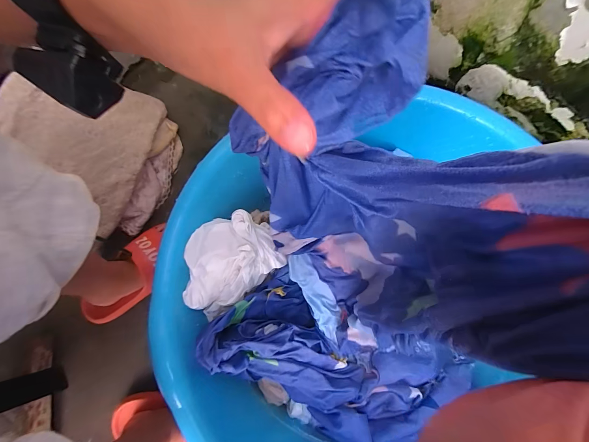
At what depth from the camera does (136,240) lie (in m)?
0.50

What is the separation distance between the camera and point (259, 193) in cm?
46.3

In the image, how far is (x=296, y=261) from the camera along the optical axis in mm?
351

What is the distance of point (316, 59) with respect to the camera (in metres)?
0.15

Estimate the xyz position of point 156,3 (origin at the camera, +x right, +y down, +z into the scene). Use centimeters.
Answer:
(-6.8, -10.7, 13.7)

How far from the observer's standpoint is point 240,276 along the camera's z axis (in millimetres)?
373

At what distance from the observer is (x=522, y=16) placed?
1.363ft

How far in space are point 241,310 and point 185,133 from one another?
437 mm

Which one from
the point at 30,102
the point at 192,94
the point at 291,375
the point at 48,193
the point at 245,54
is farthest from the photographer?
the point at 192,94

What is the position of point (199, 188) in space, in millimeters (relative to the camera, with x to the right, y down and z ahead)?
(-136, -47, 399)

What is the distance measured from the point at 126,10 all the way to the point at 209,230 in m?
0.27

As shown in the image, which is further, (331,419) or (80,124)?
(80,124)

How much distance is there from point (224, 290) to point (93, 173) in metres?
0.32

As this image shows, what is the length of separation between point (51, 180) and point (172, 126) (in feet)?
1.16

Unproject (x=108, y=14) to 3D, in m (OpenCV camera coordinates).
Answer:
(-0.096, -0.107, 0.144)

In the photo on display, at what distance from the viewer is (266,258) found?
0.39 meters

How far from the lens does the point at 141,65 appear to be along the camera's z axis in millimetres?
629

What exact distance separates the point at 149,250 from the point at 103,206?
0.365ft

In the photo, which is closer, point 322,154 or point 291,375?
point 322,154

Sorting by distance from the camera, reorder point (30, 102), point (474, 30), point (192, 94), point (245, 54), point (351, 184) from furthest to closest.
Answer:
point (192, 94) → point (474, 30) → point (30, 102) → point (351, 184) → point (245, 54)

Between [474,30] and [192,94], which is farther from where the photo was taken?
[192,94]

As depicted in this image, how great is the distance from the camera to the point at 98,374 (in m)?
0.50

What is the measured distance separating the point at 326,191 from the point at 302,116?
145 mm
